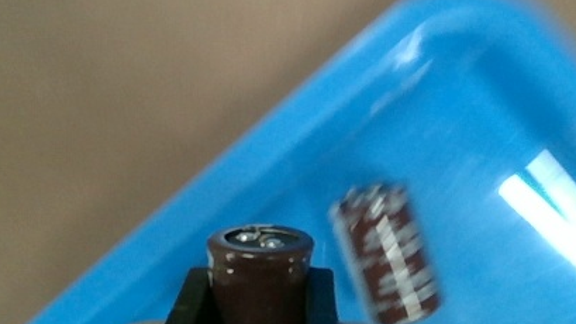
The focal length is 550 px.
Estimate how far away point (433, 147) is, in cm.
21.7
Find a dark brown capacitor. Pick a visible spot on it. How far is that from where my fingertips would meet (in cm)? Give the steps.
Where the fingertips would meet: at (258, 319), depth ≈ 16.4 cm
Dark brown capacitor: at (378, 233), depth ≈ 19.1 cm
Ahead = object depth - fingertip depth = 19.1 - 16.4 = 2.7 cm
Right of the fingertips ≈ 4.0 cm
Down from the fingertips ≈ -2.0 cm
Straight-line distance = √(ahead² + right² + down²) = √(2.7² + 4.0² + (-2.0)²) = 5.2 cm
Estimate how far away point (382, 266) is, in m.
0.191
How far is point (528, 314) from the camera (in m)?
0.213
